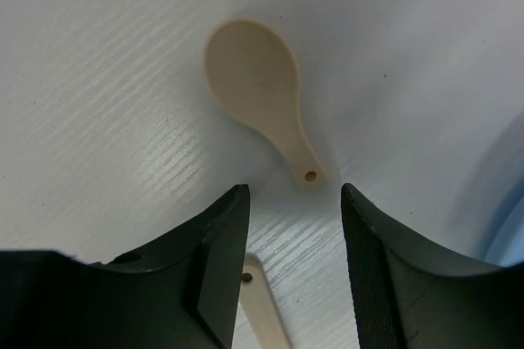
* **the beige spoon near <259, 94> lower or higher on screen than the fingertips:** higher
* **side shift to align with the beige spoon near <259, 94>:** 1.3 centimetres left
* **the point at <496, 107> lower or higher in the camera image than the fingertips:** higher
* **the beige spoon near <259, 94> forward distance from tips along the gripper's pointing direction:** 2.0 centimetres
